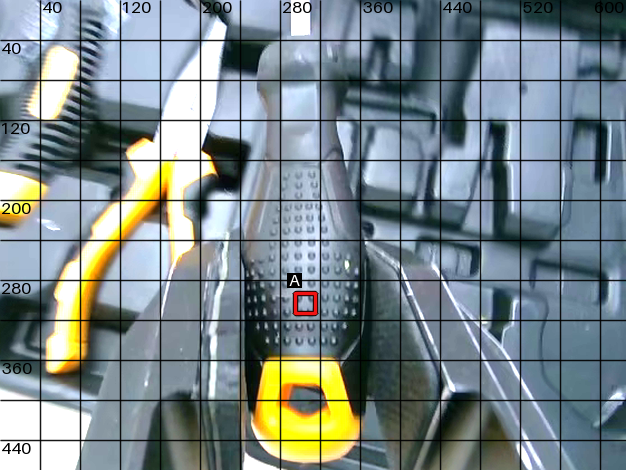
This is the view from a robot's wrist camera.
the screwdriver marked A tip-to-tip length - 9 cm
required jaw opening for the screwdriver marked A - 2 cm
